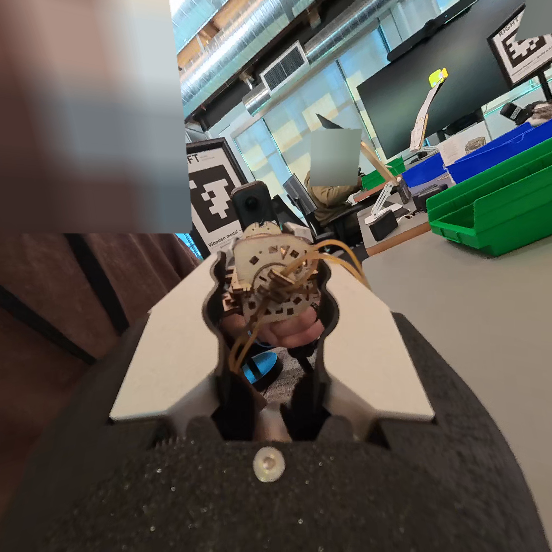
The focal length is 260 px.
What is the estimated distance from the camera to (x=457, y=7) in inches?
111.47

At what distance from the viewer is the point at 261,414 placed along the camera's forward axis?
1.229ft

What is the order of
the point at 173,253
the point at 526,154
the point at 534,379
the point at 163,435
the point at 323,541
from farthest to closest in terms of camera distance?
the point at 526,154 → the point at 173,253 → the point at 534,379 → the point at 163,435 → the point at 323,541

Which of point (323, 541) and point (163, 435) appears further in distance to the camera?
point (163, 435)

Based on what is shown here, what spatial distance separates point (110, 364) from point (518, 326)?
1.205 feet

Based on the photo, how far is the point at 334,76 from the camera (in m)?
4.622

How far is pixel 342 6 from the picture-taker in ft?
12.978

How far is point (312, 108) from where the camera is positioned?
4863 mm

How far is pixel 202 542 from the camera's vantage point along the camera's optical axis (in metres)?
0.040

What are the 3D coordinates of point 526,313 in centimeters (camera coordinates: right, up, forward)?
(27.5, -4.2, 29.2)

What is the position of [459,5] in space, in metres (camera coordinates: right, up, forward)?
(1.894, 2.791, 2.822)

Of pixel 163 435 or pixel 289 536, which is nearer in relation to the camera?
pixel 289 536

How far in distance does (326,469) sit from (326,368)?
2.6 cm

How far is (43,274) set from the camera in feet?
0.722

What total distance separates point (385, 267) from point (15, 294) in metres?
0.640

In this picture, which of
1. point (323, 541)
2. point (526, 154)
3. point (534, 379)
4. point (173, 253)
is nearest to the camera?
point (323, 541)

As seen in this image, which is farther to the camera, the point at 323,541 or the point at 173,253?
the point at 173,253

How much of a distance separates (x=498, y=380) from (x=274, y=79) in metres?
4.922

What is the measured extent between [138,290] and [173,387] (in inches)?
10.13

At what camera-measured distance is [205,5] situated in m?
2.377

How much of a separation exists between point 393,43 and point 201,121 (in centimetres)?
335.7

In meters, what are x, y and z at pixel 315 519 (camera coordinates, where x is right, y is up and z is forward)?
(0.006, -0.040, 0.042)

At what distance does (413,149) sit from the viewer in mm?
2136
